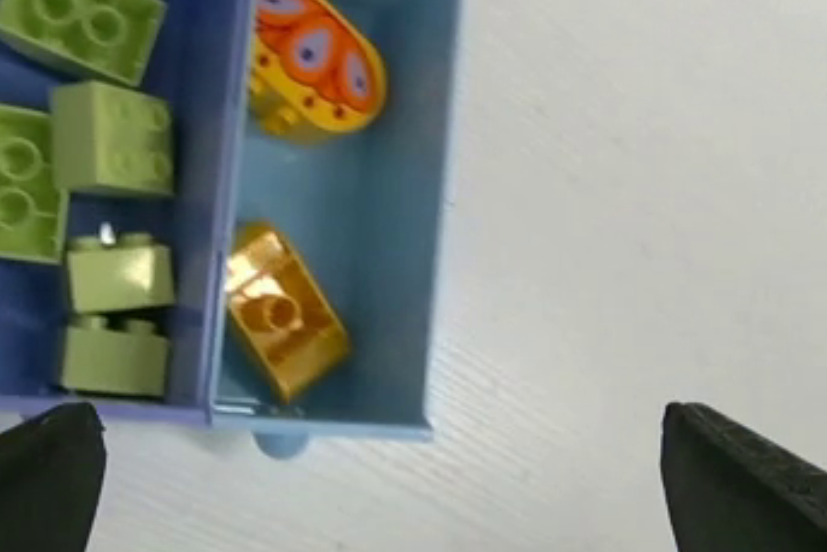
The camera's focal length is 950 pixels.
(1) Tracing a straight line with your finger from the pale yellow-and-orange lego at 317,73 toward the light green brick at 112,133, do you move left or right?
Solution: left
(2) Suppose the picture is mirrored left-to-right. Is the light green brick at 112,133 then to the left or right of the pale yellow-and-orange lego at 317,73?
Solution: right
